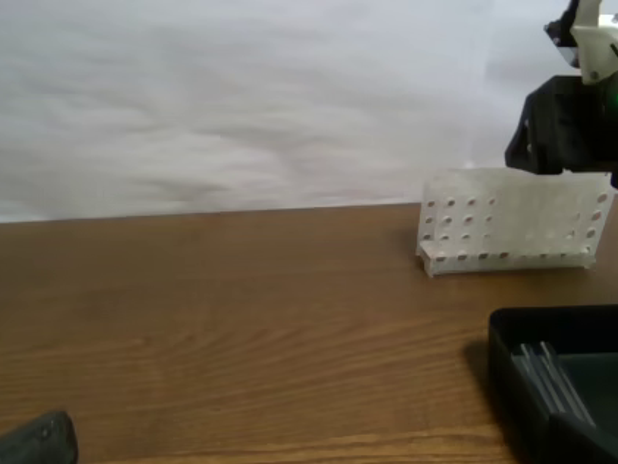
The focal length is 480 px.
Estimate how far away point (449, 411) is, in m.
0.33
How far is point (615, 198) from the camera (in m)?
0.66
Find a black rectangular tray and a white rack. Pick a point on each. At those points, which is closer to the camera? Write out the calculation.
Black rectangular tray: at (505, 350), depth ≈ 32.3 cm
White rack: at (511, 225), depth ≈ 47.0 cm
Compare the depths: 32.3 < 47.0
Answer: black rectangular tray
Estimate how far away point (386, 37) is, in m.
0.55
